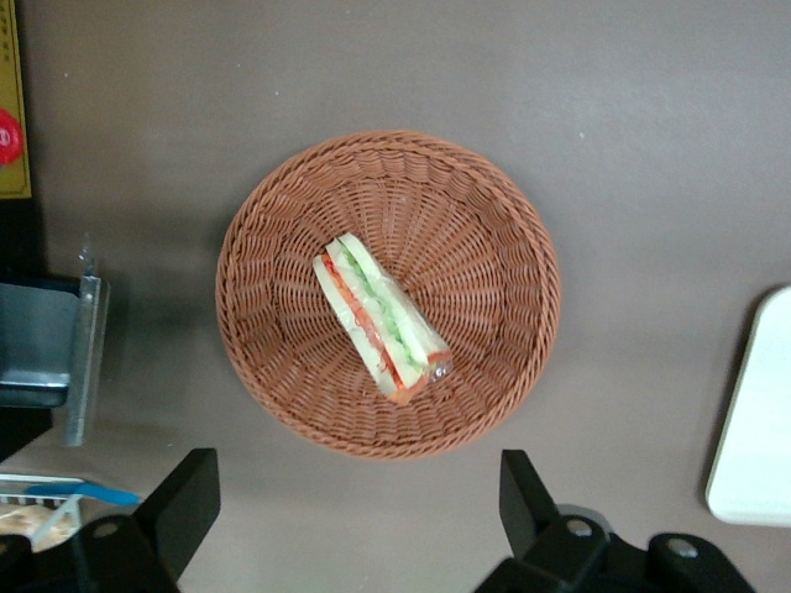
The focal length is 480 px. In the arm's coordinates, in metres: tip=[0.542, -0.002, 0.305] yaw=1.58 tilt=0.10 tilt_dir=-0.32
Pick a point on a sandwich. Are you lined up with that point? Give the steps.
Sandwich: at (404, 355)
Going straight down, the gripper lands at: (391, 295)
Offset right in the picture ≈ 0.011 m
Offset up in the picture ≈ -0.036 m
Picture right, in the arm's axes = (cos(yaw), sin(yaw)) = (cos(1.58), sin(1.58)) = (-0.009, 1.000)
Picture up, in the arm's axes = (-sin(yaw), cos(yaw)) = (-1.000, -0.009)
Move = offset right × picture right + offset up × picture up = 0.011 × (-0.009, 1.000) + (-0.036) × (-1.000, -0.009) = (0.036, 0.011) m
Goal = tip + move = (0.542, -0.002) + (0.036, 0.011) = (0.578, 0.009) m
Length of the move = √(0.036² + 0.011²) = 0.038 m
Lined up (within 0.02 m)? 0.038 ≥ 0.02, so no
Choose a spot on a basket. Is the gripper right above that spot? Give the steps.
Basket: at (449, 225)
Going straight down, the gripper lands at: (391, 295)
Offset right in the picture ≈ 0.049 m
Offset up in the picture ≈ 0.049 m
Picture right, in the arm's axes = (cos(yaw), sin(yaw)) = (cos(1.58), sin(1.58)) = (-0.009, 1.000)
Picture up, in the arm's axes = (-sin(yaw), cos(yaw)) = (-1.000, -0.009)
Move = offset right × picture right + offset up × picture up = 0.049 × (-0.009, 1.000) + 0.049 × (-1.000, -0.009) = (-0.049, 0.049) m
Goal = tip + move = (0.542, -0.002) + (-0.049, 0.049) = (0.493, 0.047) m
Length of the move = √((-0.049)² + 0.049²) = 0.069 m
Lined up (within 0.02 m)? 0.069 ≥ 0.02, so no
